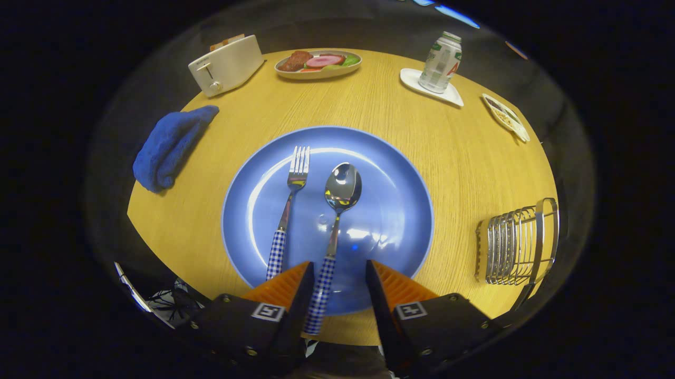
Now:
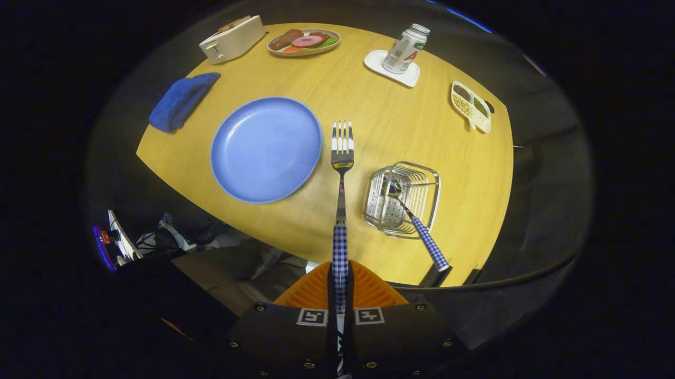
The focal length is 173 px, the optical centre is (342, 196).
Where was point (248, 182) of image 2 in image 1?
hidden
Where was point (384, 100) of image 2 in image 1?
[448, 123]
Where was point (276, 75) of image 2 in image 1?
[300, 102]
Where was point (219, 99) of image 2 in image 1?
[224, 139]
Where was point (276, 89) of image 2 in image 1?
[309, 119]
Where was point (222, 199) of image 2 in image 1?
hidden
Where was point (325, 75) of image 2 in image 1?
[368, 98]
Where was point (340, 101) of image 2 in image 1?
[405, 129]
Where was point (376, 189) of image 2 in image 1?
[490, 240]
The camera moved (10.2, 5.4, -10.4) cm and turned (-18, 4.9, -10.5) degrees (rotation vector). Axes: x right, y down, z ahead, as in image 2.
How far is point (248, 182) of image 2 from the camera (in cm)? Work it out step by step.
Match in image 1: hidden, so can't triangulate
Depth: about 26.8 cm
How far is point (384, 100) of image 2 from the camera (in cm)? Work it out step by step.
Match in image 1: (448, 123)
Lens distortion: too large to triangulate
Depth: about 29.6 cm
